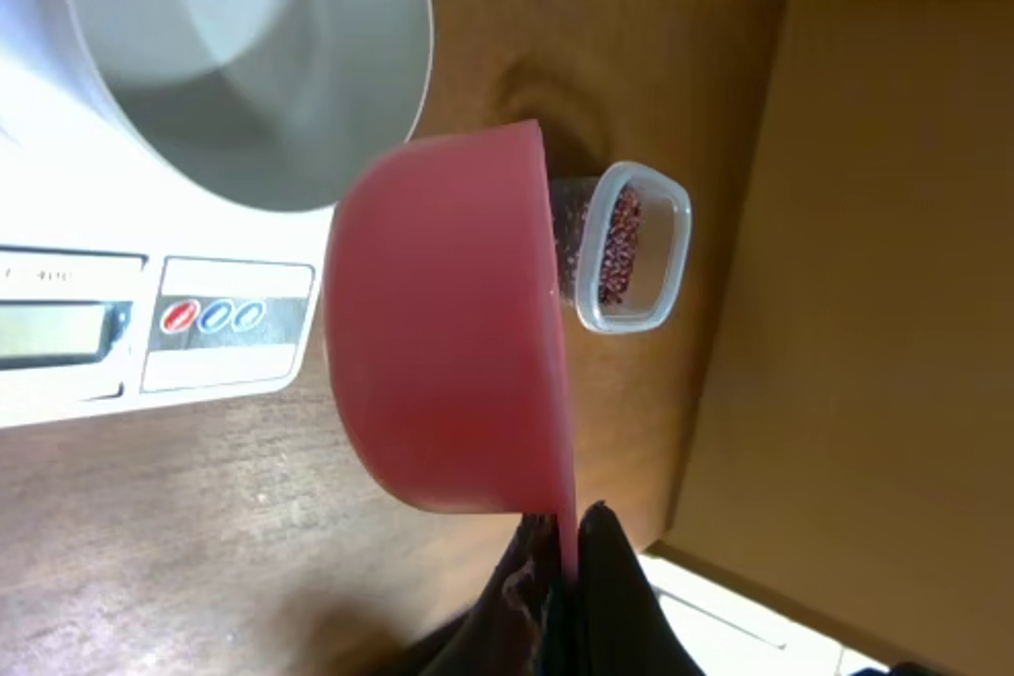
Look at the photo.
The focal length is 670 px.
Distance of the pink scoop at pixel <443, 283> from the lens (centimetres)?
Roughly 8.4cm from the viewpoint.
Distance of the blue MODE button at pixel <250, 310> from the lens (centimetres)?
Roughly 28.2cm from the viewpoint.
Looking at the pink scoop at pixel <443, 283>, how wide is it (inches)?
1.2in or so.
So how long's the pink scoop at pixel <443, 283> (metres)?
Around 0.050m long.
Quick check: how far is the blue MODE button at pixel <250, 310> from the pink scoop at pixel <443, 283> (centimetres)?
My estimate is 23.4cm.
